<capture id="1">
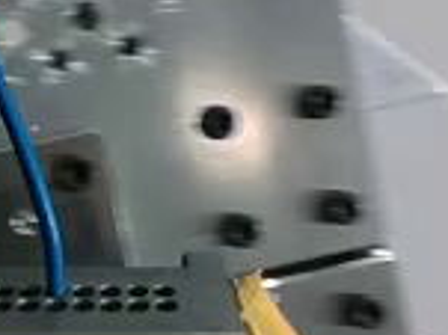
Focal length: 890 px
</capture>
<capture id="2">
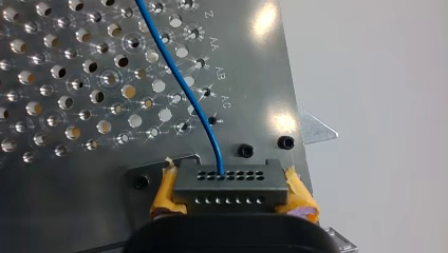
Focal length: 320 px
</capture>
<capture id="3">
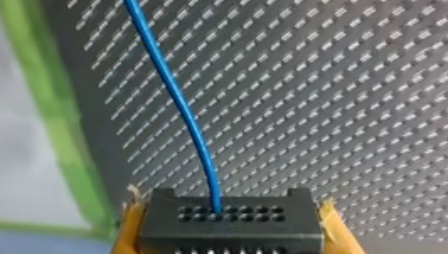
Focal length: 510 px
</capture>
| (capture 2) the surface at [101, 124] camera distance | 21.1 centimetres |
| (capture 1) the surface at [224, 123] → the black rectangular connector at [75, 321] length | 13.6 centimetres |
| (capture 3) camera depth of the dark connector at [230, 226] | 12.3 centimetres |
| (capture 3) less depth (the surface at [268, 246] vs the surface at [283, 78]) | The surface at [268, 246] |
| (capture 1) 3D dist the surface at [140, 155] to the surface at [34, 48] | 4.1 centimetres |
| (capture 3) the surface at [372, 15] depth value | 37.5 centimetres |
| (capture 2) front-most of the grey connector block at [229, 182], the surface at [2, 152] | The grey connector block at [229, 182] |
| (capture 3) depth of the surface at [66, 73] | 46.4 centimetres |
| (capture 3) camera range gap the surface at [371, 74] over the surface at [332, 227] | 28.5 centimetres |
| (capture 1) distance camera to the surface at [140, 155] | 24.4 centimetres |
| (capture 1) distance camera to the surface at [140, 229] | 24.5 centimetres |
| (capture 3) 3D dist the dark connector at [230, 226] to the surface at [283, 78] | 31.5 centimetres |
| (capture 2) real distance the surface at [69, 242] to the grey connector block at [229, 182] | 14.7 centimetres |
